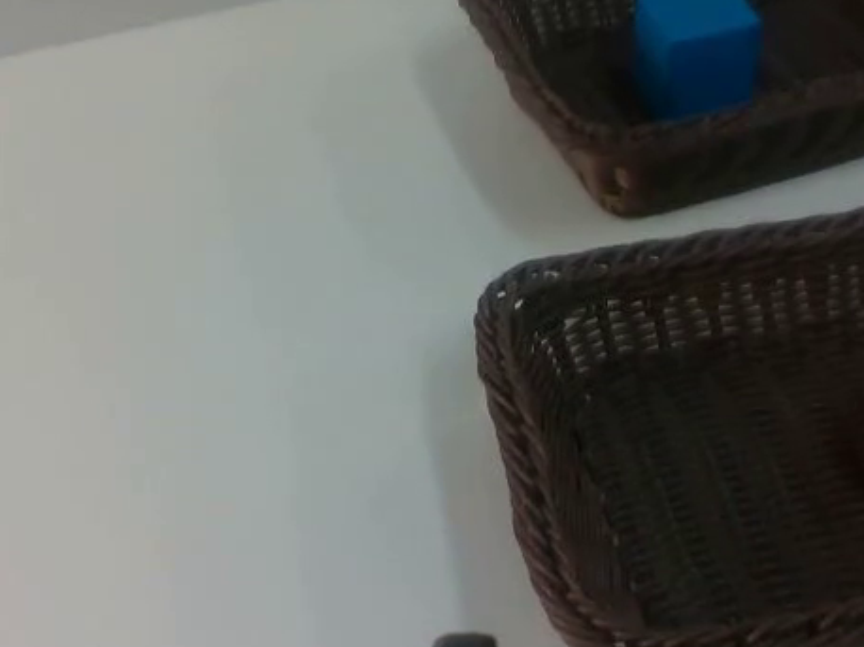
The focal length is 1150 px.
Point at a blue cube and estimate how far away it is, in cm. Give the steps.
Pixel: (697, 25)
Edges: (634, 59), (761, 33)
Span in pixels = √((761 - 634)² + (59 - 33)²) = 130 px
Real span ≈ 6.7 cm
Depth = focal length × real span / span in pixels = 1150 × 6.7 / 130 = 59.3 cm
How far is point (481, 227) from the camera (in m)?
0.590
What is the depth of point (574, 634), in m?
0.370
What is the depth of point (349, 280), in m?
0.570
